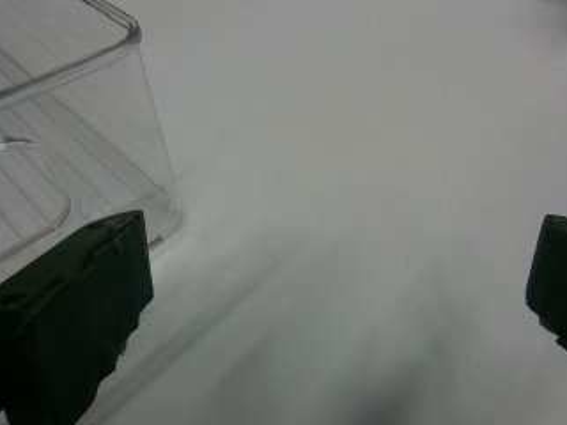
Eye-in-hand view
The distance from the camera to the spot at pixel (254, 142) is 19.0cm.
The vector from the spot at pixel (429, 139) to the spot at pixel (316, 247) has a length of 9.2cm.
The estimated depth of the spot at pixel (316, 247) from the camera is 15.4cm.
